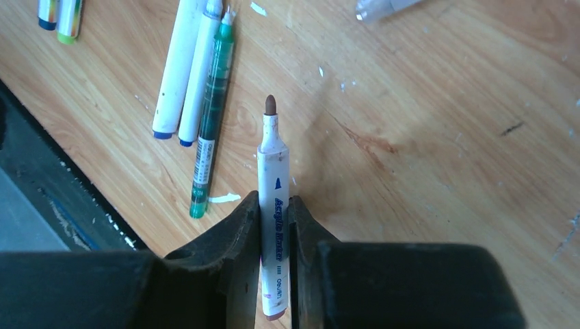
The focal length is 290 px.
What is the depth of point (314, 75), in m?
0.122
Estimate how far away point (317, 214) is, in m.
0.148
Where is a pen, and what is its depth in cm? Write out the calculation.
Pixel: (272, 149)
Edges: (260, 208), (286, 208)
Size in the image = 286 - 260 = 26 px
Real size: about 1.1 cm
Depth = focal length * real size / size in the image = 290 * 1.1 / 26 = 12.3 cm
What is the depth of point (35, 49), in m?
0.222
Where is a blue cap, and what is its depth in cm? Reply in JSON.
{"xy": [160, 135], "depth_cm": 16.9}
